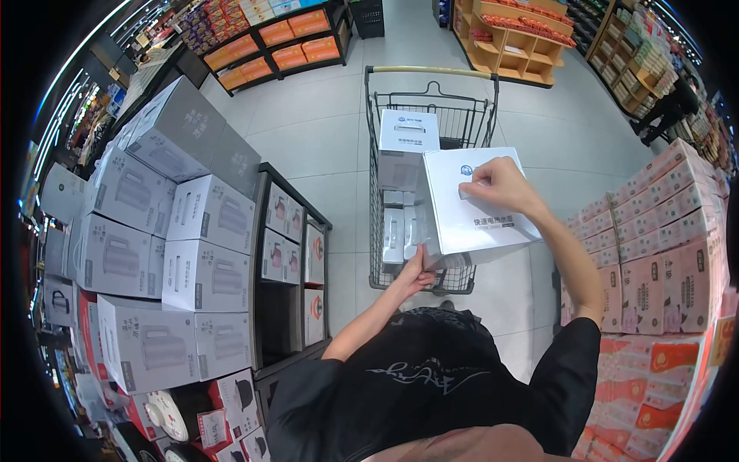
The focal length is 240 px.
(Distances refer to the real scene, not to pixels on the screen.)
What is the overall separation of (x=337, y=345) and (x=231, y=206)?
1.728 feet

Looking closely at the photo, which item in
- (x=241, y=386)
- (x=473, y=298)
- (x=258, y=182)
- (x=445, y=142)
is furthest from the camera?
(x=473, y=298)

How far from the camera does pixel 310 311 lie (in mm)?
1185

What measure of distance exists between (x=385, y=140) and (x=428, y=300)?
105.8 cm

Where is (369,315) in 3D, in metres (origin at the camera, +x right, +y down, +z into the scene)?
(-0.032, 0.181, 0.501)

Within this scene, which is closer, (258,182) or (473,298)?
(258,182)

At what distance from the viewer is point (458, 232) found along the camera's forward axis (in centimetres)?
35.9

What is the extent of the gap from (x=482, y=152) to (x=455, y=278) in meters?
0.720

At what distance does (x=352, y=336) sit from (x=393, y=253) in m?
0.423

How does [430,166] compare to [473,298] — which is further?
[473,298]

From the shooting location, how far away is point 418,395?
0.226 metres

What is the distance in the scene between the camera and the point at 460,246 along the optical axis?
35.2cm

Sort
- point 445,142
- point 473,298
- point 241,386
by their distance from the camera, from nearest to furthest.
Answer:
point 241,386 → point 445,142 → point 473,298

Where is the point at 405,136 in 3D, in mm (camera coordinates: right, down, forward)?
(69, -305, 704)

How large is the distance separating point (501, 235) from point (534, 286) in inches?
54.82

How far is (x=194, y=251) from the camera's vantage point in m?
0.463

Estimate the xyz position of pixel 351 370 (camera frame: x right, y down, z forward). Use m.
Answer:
(-0.045, 0.191, 0.289)

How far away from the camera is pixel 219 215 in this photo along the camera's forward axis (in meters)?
0.573

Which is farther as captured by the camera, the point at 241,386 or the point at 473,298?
the point at 473,298

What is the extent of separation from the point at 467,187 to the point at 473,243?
0.284 ft

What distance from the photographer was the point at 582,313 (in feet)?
0.863

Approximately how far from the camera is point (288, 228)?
100.4 cm

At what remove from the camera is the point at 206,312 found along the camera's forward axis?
0.475m
